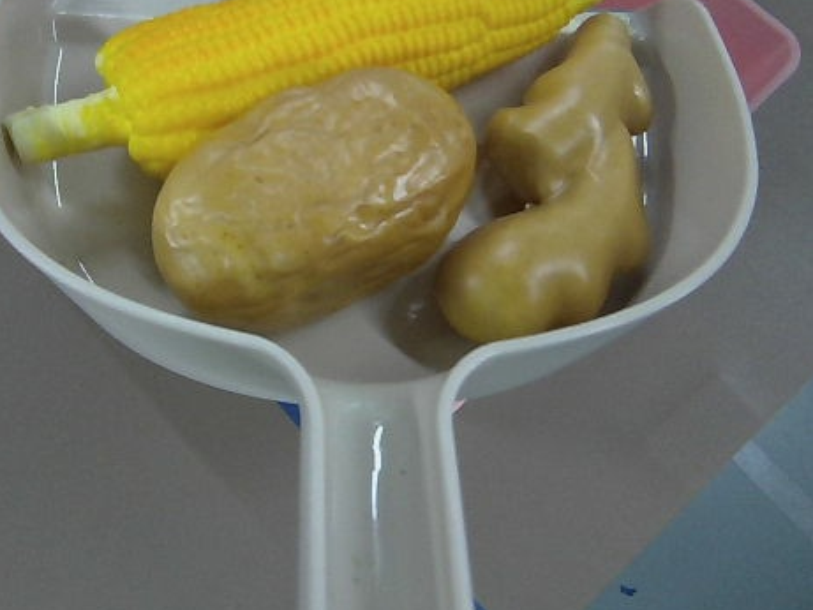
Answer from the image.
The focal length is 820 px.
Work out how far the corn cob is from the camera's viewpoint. 22.5 centimetres.
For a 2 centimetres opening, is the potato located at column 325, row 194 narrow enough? Nope.
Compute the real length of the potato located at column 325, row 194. 8.8 centimetres.
